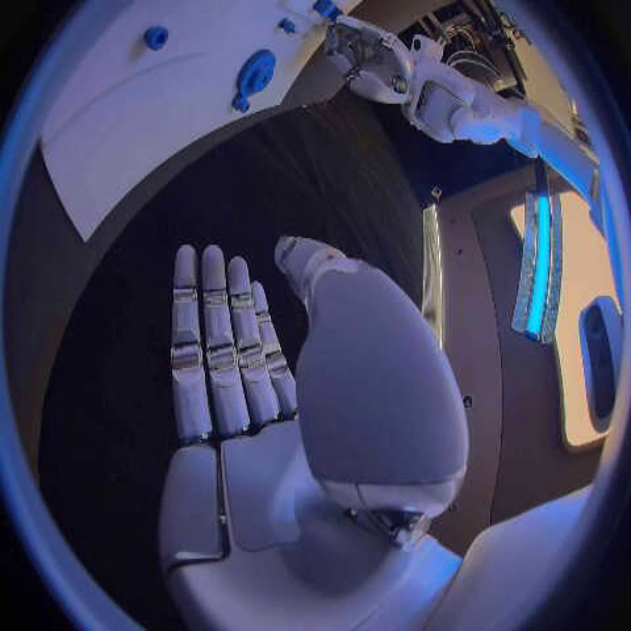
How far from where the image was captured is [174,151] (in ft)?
0.467

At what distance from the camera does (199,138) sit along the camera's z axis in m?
0.167

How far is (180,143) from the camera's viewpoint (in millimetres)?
143
